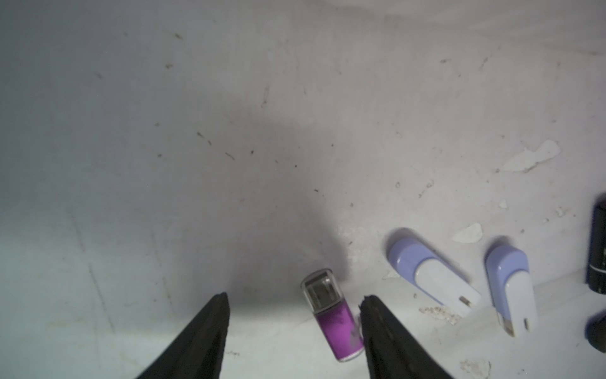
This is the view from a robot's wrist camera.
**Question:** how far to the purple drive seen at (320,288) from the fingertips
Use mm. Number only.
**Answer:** 13

